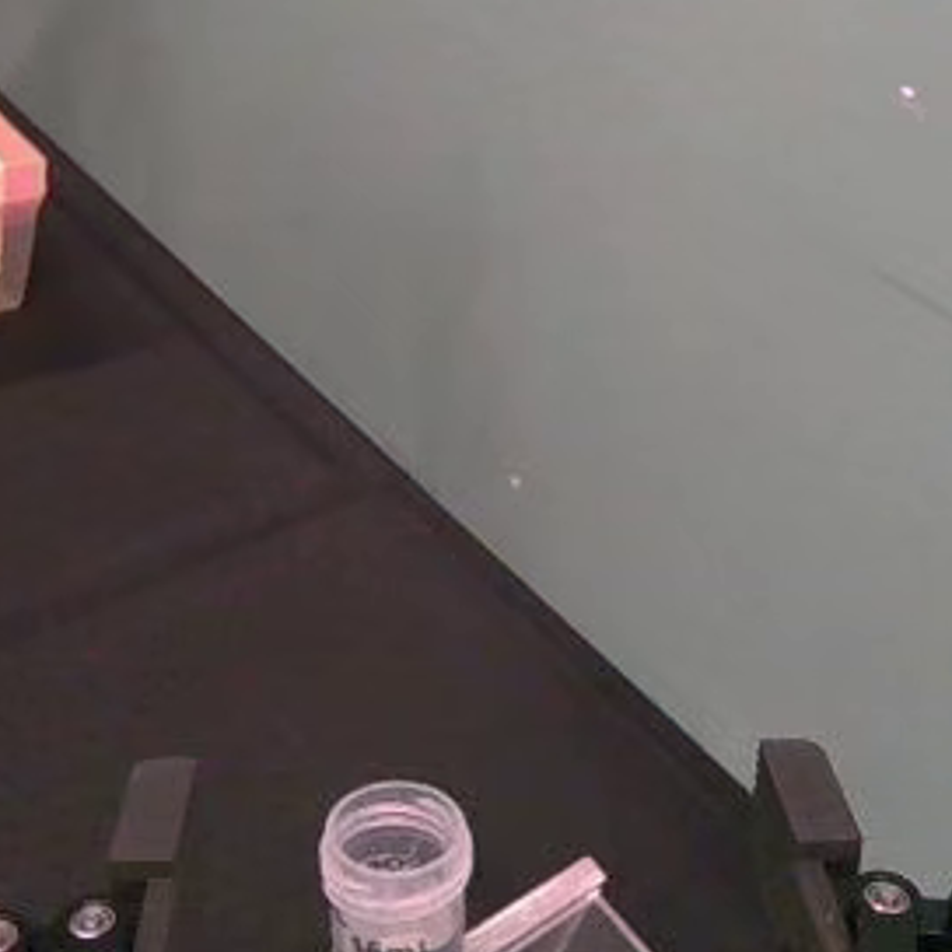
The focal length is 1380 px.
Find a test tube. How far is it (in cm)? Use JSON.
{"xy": [397, 838], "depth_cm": 17.4}
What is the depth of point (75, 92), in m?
1.187
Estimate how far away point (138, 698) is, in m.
0.334
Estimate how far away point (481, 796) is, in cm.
33.5
